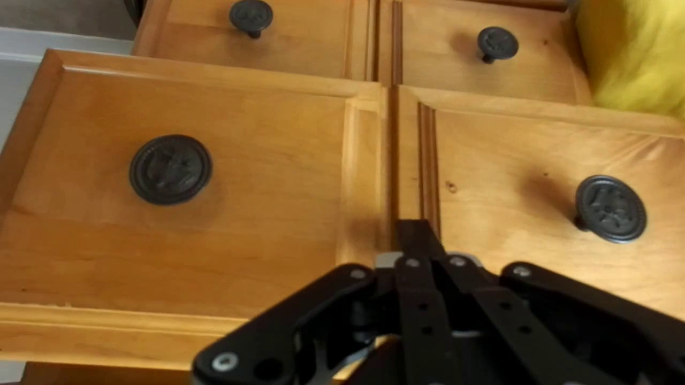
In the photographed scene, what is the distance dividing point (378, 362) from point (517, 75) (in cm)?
28.7

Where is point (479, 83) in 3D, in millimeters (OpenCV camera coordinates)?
(103, -86, 301)

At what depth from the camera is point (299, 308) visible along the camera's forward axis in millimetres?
102

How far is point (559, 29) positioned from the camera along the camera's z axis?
1.097 feet

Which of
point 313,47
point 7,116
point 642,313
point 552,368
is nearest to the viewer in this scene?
point 552,368

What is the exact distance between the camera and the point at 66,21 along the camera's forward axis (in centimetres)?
89.9

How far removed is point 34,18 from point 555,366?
119.8 centimetres

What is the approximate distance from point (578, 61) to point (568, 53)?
0.010 m

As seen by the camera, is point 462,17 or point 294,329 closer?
point 294,329

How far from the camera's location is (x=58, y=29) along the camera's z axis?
0.922 metres

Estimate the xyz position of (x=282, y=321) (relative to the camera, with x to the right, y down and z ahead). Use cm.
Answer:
(-1.5, 3.1, 9.7)

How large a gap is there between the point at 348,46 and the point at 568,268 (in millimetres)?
216

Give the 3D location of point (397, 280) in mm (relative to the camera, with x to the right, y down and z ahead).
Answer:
(15, 25, 115)

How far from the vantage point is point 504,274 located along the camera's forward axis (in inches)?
4.71

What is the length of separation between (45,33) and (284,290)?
3.638ft

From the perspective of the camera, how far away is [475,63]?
31.0 centimetres

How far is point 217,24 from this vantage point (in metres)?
0.302

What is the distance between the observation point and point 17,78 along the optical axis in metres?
1.007

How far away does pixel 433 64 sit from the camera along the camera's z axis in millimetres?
306

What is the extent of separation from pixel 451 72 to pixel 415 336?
0.261 meters

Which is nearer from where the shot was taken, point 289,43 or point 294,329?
point 294,329

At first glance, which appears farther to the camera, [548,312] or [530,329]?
[548,312]

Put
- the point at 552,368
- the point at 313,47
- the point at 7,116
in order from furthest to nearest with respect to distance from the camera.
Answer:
the point at 7,116 → the point at 313,47 → the point at 552,368
